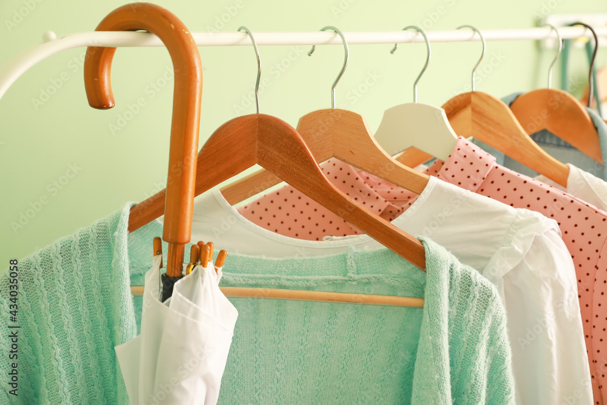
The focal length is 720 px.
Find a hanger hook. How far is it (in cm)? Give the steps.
Position in the image: (258, 65)
Opposite edges: (246, 27), (258, 113)
Size in pixels = √((258 - 246)² + (113 - 27)²) = 87 px
Physical size ≈ 11.5 cm
Depth = focal length × physical size / size in pixels = 720 × 11.5 / 87 = 95.2 cm
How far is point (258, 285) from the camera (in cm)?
96.3
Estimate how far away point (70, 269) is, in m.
0.900
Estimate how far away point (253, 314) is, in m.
0.972
